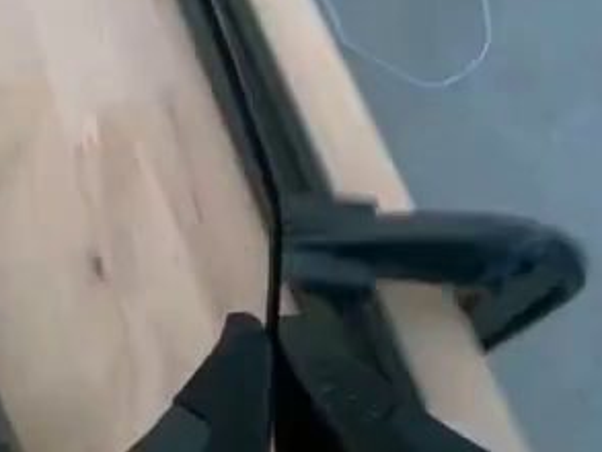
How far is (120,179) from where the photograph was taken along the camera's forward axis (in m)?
0.224

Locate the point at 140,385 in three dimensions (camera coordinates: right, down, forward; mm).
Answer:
(-49, 48, 197)

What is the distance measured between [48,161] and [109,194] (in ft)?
0.087

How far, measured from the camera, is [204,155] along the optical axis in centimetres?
22.9

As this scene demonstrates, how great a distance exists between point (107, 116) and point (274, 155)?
6.5 cm

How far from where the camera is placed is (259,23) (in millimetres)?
240

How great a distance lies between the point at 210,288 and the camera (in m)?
0.211

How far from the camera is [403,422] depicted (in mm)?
71

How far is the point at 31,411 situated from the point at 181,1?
0.518 feet

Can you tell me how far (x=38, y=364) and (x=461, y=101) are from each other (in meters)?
1.021

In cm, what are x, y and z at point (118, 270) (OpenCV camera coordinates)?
(-6.0, 1.4, 21.1)

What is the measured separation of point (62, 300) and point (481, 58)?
42.28 inches

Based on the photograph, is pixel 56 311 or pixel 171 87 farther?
pixel 171 87

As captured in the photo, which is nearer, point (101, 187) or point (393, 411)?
point (393, 411)

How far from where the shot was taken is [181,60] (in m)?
0.245

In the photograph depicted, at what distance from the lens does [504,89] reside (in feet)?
3.751

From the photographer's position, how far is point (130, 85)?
239mm

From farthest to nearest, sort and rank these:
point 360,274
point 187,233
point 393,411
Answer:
point 187,233 > point 360,274 > point 393,411

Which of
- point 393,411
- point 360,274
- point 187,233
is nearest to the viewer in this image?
point 393,411

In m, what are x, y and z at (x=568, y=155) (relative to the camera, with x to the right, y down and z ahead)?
(0.409, -0.110, 1.098)

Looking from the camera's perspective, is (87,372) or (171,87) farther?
(171,87)

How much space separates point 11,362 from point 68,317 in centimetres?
2.2

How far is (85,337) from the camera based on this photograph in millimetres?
202
